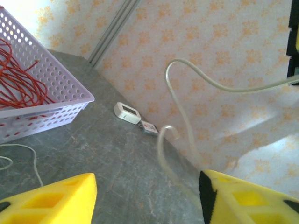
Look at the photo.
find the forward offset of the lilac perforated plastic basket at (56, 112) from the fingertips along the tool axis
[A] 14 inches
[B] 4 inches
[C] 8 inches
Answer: [C] 8 inches
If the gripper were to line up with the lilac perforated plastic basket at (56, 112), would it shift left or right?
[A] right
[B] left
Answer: [B] left
